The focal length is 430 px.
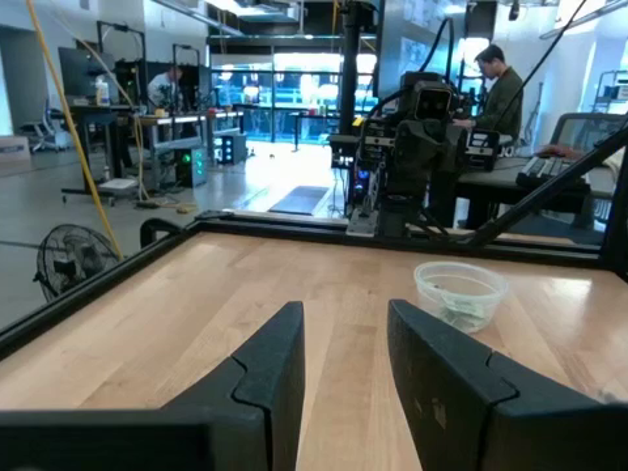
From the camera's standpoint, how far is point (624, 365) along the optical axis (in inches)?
17.04

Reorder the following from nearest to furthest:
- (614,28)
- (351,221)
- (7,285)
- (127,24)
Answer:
(351,221), (7,285), (614,28), (127,24)

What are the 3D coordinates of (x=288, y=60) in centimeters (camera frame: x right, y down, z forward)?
(-31.7, -214.8, 521.7)

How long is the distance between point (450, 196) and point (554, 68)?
4917mm

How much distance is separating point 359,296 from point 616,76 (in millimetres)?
5628

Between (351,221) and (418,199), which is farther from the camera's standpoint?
(351,221)

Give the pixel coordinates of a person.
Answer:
[497, 90]

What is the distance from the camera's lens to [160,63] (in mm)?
4948

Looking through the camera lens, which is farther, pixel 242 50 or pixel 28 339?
pixel 242 50

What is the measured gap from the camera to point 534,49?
4.94 meters

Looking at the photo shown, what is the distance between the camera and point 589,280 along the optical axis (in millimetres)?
652

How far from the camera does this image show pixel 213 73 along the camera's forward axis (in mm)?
5382

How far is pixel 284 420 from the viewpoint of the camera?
2.72 inches

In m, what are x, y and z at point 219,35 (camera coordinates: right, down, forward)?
(-1.208, -2.535, 5.361)

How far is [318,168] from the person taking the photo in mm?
5343

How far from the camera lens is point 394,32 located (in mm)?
1270

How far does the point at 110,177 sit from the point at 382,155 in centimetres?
495.5

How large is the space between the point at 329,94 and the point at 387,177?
4.65m
